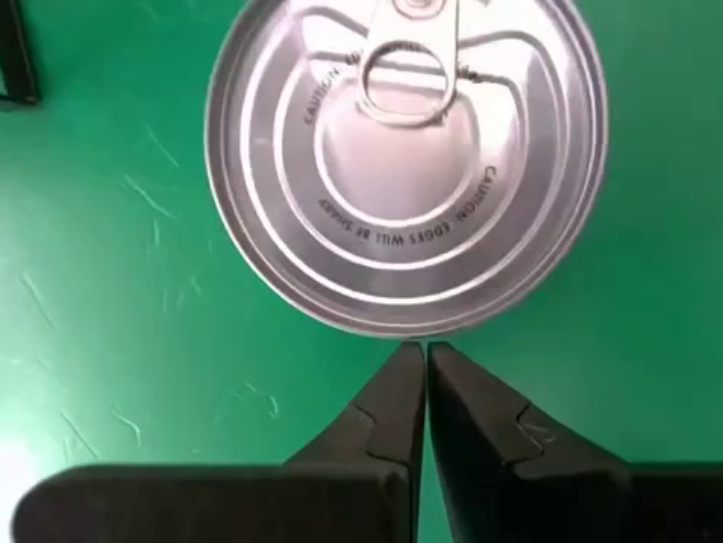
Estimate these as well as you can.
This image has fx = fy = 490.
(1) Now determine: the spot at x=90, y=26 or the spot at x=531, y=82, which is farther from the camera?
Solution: The spot at x=90, y=26
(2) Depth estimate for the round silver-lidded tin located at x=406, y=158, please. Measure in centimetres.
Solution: 12cm
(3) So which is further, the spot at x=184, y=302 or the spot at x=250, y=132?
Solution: The spot at x=184, y=302
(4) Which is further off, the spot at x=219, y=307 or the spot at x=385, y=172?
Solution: The spot at x=219, y=307
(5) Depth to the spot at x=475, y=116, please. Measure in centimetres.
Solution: 11cm
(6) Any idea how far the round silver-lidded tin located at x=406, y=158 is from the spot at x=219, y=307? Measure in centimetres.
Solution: 8cm
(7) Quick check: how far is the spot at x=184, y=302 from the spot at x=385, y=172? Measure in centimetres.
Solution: 8cm
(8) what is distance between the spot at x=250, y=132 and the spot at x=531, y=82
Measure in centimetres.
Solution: 7cm
